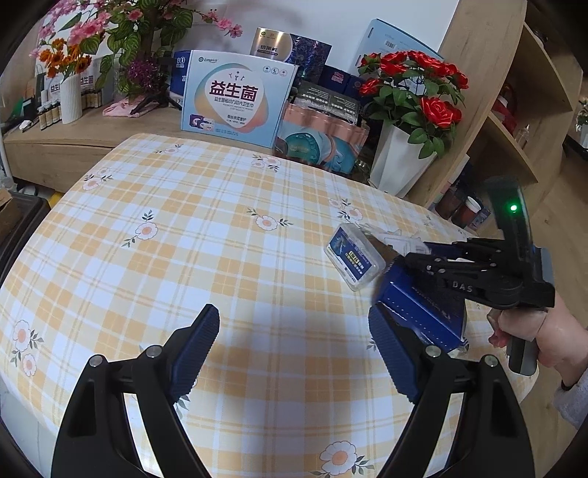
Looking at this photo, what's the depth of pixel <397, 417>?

around 7.0 in

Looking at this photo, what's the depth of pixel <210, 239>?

around 10.6 in

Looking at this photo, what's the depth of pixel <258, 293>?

around 9.5 in

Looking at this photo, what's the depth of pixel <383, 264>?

around 10.1 in

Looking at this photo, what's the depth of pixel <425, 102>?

around 13.2 in

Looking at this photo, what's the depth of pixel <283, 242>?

around 12.0 in

